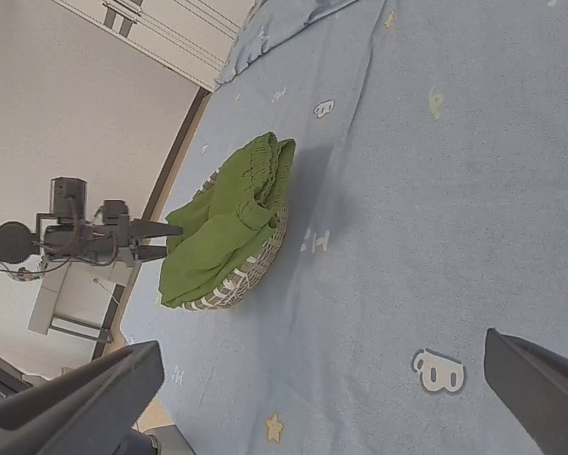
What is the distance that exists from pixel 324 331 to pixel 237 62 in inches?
38.93

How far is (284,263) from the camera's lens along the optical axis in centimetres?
50.4

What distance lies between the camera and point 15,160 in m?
2.501

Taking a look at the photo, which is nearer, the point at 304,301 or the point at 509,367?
the point at 509,367

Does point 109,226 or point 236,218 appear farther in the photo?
point 109,226

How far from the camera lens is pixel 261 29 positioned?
91.5cm

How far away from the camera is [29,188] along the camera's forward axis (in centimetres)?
259.9

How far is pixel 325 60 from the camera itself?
25.27 inches

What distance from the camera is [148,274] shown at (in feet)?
3.392

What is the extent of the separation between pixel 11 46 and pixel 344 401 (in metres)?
3.549

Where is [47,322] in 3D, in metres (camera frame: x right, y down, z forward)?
(-2.134, 0.908, 2.836)

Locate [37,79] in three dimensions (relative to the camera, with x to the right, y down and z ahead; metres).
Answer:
(-2.159, -1.184, 2.489)

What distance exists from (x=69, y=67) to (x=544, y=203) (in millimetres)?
3422

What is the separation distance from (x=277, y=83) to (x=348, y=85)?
0.310 meters

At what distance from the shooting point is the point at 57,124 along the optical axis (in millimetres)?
2646

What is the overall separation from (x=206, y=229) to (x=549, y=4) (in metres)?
0.496

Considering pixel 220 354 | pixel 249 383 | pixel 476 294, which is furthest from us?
pixel 220 354

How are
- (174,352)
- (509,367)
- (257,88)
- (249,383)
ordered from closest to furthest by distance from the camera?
(509,367), (249,383), (174,352), (257,88)

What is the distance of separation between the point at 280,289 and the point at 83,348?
341.6 cm

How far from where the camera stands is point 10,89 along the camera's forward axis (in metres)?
2.384

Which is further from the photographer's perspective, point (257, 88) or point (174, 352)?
point (257, 88)

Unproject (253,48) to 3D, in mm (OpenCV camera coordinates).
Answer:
(-103, -546, 984)

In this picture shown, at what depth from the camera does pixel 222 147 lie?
94.8 centimetres
